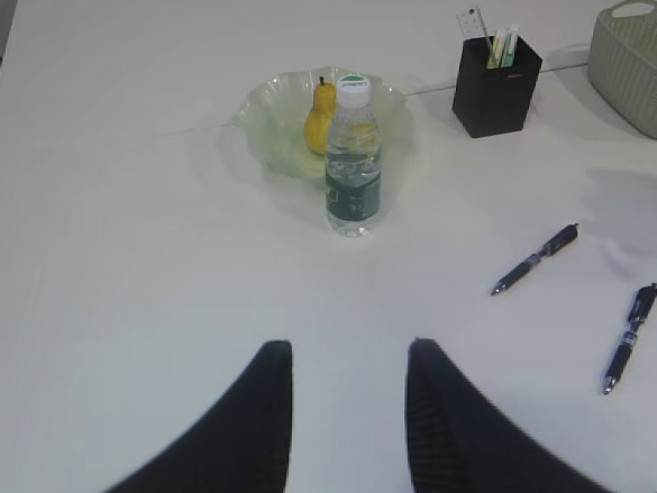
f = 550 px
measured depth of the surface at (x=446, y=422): 9 cm
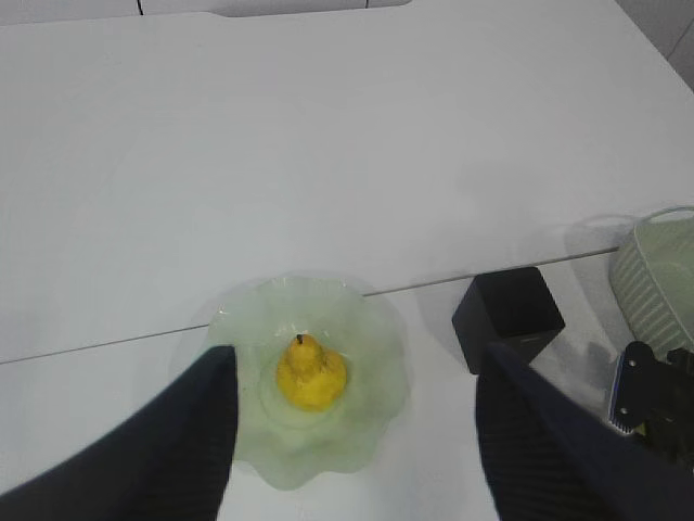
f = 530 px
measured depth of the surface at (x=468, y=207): 75 cm
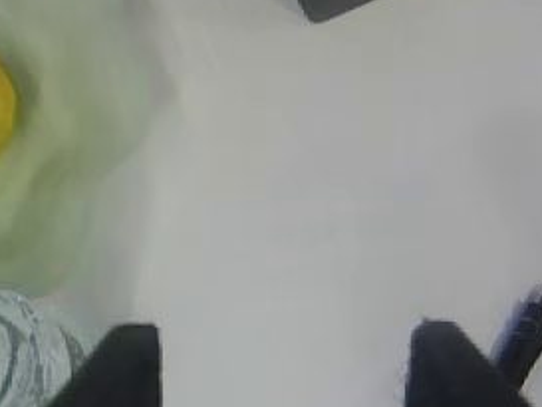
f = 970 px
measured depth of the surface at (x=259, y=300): 46 cm
